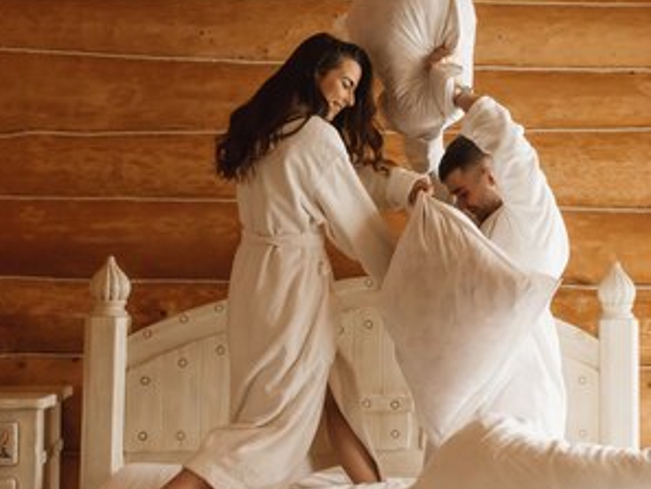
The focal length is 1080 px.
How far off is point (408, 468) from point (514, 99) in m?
1.39

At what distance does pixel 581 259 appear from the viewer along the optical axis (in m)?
3.88

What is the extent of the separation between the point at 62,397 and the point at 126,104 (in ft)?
3.46

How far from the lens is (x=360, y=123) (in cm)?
269

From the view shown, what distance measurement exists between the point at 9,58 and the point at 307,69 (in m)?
1.83

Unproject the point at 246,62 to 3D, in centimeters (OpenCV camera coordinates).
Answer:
(-28, -66, 394)

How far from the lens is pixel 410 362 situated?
240 centimetres

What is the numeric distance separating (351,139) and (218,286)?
4.49 ft

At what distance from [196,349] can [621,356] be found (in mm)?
1395

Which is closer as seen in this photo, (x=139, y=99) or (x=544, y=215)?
(x=544, y=215)

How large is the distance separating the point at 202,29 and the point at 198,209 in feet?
2.14

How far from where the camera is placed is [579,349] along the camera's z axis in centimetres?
360

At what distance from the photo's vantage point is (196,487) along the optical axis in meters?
2.33

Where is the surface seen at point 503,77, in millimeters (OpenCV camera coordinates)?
(655, -616, 3936)

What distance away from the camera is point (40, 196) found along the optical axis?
13.0ft

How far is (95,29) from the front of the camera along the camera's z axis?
3972 millimetres

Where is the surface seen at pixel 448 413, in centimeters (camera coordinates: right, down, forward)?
(27, 37, 237)

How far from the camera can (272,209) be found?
249 centimetres

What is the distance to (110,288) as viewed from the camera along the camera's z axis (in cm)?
334

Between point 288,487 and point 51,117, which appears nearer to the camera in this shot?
point 288,487

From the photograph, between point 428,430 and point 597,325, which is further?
point 597,325
